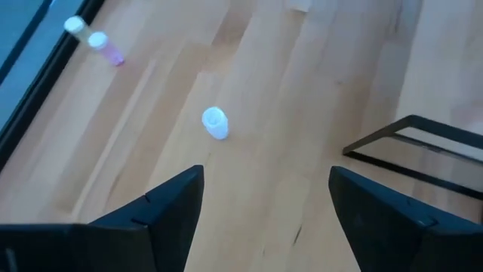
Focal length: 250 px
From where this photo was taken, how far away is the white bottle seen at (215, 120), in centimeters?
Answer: About 34.6 cm
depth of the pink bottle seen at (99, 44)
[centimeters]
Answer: About 38.1 cm
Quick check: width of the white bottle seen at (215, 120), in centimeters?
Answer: About 3.2 cm
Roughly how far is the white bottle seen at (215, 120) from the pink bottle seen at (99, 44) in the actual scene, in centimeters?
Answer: About 22.6 cm
